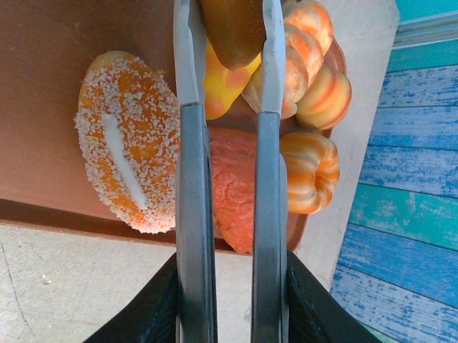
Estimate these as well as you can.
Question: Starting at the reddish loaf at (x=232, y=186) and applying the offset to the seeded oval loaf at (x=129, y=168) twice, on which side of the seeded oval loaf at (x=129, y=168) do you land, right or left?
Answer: left

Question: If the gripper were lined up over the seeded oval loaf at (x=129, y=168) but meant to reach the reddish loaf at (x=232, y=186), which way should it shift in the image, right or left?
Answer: right

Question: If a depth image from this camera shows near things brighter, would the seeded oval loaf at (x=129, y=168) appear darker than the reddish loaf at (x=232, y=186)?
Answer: no

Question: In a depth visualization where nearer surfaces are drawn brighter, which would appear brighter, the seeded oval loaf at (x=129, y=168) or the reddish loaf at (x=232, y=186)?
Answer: the seeded oval loaf

